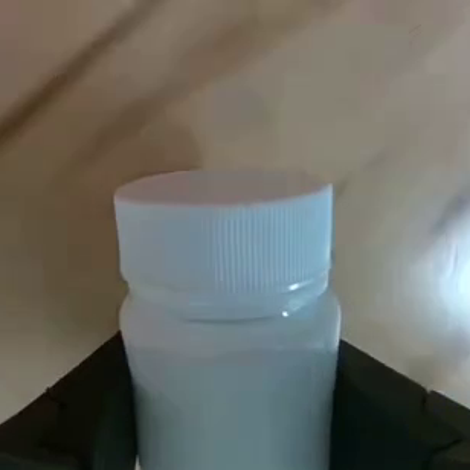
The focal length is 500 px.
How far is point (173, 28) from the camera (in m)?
0.088
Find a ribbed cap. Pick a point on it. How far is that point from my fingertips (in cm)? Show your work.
Where the fingertips would meet: at (234, 356), depth ≈ 10.9 cm
Ribbed cap: at (225, 229), depth ≈ 7.0 cm
Ahead = object depth - fingertip depth = 7.0 - 10.9 = -3.9 cm
Right of the fingertips ≈ -0.5 cm
Down from the fingertips ≈ -2.4 cm
Straight-line distance = sqrt(ahead^2 + right^2 + down^2) = sqrt((-3.9)^2 + (-0.5)^2 + (-2.4)^2) = 4.6 cm
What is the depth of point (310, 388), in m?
0.079
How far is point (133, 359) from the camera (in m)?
0.082
